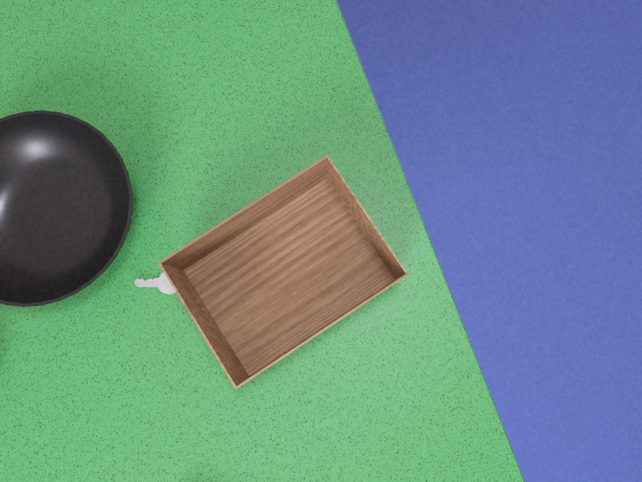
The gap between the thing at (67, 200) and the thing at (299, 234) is 0.043 meters.
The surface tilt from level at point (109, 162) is 49°.
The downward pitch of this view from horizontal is 82°.
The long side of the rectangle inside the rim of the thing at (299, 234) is 0.161 meters.
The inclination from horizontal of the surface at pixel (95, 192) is 6°.
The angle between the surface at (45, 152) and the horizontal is 38°.
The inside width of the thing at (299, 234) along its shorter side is 0.116 meters.
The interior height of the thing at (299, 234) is 0.068 meters.
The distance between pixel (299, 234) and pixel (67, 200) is 0.224 meters.
